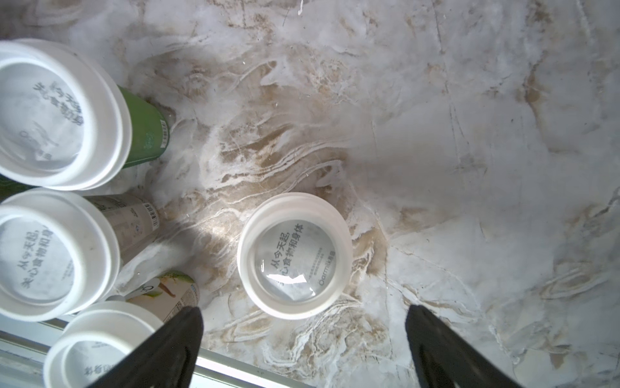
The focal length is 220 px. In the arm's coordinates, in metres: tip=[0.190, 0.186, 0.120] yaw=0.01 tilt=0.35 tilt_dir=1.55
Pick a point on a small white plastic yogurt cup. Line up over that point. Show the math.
Small white plastic yogurt cup: at (295, 247)
Going straight down, the gripper lands at: (305, 277)
Error right in the image: about -0.006 m
Error up in the image: about 0.017 m
Image right, in the arm's axes = (cos(yaw), sin(yaw)) = (cos(0.01), sin(0.01)) = (1.000, 0.010)
Image up, in the arm's axes = (-sin(yaw), cos(yaw)) = (-0.010, 1.000)
Move = error right * image right + error up * image up = -0.006 * (1.000, 0.010) + 0.017 * (-0.010, 1.000) = (-0.006, 0.017) m
Target = tip + move = (0.190, 0.186) + (-0.006, 0.017) = (0.184, 0.203) m
Length of the move = sqrt((-0.006)^2 + 0.017^2) = 0.018 m
Lined up to begin with (within 0.02 m)? 0.018 < 0.02, so yes
